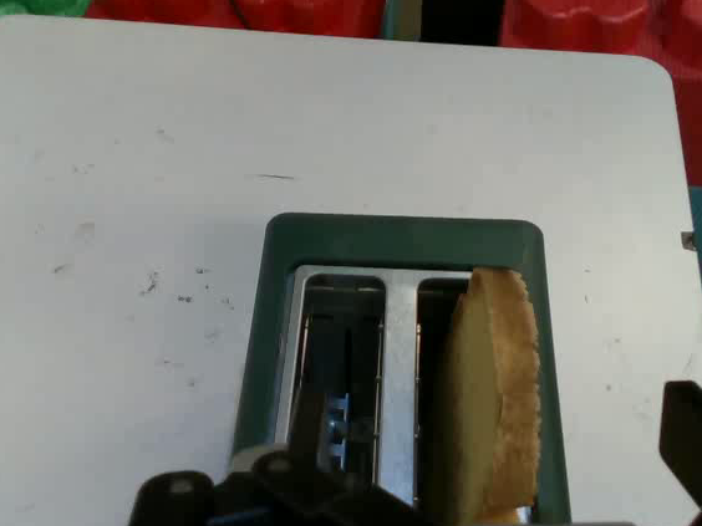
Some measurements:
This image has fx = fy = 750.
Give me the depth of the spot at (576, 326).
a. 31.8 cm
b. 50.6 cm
b
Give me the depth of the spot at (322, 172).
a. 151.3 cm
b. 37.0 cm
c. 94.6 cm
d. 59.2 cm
d
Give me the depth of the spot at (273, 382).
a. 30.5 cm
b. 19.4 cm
a
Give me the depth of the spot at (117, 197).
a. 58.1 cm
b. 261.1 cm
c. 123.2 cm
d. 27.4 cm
a
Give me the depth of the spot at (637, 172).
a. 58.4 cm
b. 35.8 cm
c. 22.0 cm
a
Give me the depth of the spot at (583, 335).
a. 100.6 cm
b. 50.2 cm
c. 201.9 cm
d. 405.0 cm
b
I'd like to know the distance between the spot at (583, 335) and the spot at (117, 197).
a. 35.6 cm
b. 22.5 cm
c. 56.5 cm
a
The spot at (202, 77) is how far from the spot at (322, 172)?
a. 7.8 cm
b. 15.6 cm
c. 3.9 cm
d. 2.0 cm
b
